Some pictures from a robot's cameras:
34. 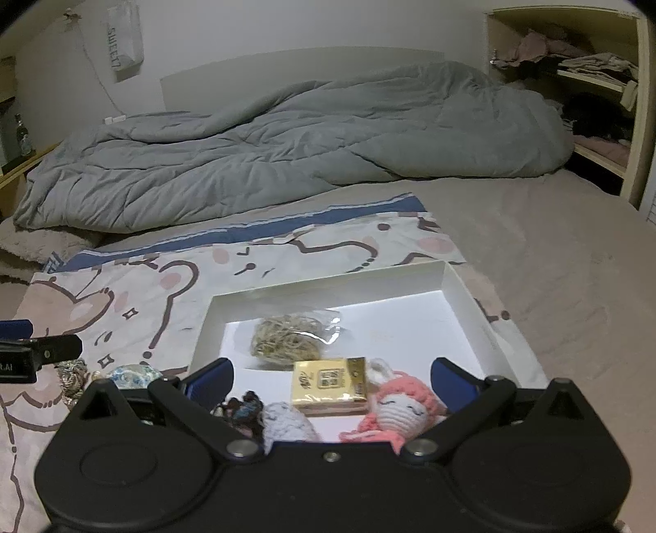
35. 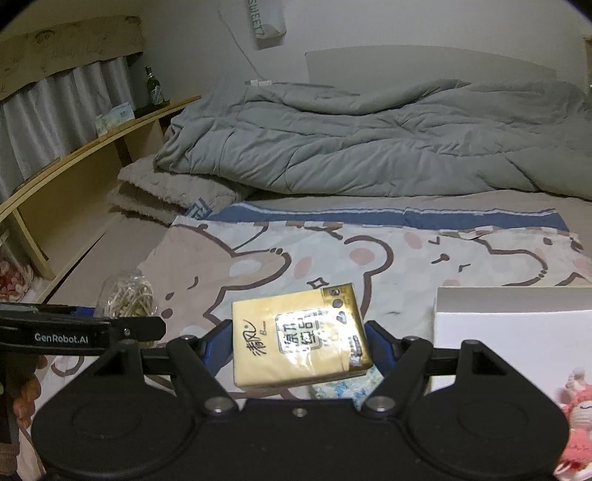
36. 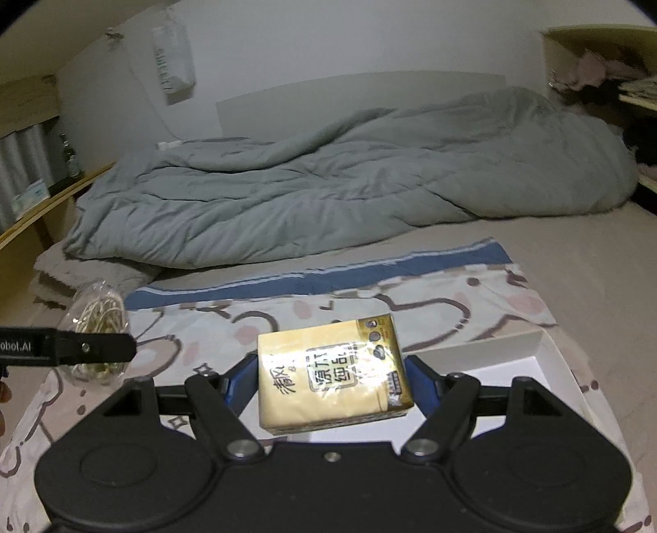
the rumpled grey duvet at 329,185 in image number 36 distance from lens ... 78 cm
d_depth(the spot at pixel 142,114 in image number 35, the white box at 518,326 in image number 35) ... 63 cm
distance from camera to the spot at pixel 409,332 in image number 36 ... 44 cm
